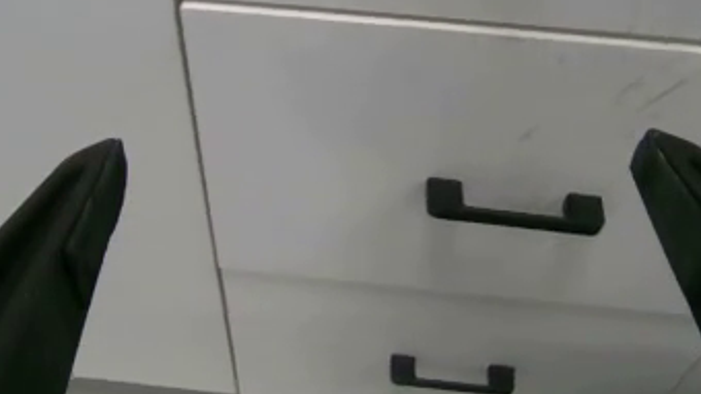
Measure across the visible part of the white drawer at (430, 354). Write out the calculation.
True span ≈ 36.0 cm
Endpoints: (234, 335), (677, 380)
Span in the image = sqrt((677 - 234)^2 + (380 - 335)^2) = 445 px
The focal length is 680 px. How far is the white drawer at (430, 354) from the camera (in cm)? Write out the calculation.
Depth = focal length * true span / span in the image = 680 * 36.0 / 445 = 55.0 cm
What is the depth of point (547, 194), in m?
0.397
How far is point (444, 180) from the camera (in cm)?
39.4
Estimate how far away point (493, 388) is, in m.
0.562
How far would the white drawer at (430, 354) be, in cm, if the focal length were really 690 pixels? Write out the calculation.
Depth = focal length * true span / span in the image = 690 * 36.0 / 445 = 55.8 cm
